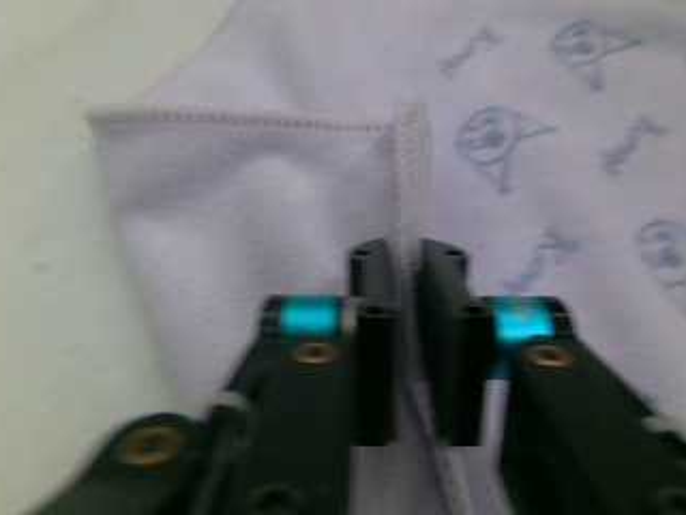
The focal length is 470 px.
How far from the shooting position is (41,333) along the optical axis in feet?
0.429

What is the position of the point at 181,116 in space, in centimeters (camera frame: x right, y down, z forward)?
(-4.7, -4.1, 13.8)

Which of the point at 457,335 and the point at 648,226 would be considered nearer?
the point at 457,335

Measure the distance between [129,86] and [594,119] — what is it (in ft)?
0.518

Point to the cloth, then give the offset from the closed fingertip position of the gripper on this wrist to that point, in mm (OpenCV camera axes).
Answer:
[590, 138], offset (64, -45, 29)

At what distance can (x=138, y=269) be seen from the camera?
0.121m

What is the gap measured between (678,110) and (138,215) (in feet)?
0.551

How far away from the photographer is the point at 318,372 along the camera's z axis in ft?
0.212

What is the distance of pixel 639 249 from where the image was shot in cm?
12.6

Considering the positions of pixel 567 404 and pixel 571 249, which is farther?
pixel 571 249

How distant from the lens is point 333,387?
0.203 ft

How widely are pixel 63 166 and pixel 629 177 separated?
178 mm

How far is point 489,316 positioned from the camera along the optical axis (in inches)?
3.01

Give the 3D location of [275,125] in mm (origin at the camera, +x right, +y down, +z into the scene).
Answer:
(-19, -38, 134)

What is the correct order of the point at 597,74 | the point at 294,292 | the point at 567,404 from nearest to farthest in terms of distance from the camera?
1. the point at 567,404
2. the point at 294,292
3. the point at 597,74

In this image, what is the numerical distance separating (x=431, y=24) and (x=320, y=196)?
0.089m

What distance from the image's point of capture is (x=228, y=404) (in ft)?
0.205

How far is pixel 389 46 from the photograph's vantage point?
164 millimetres
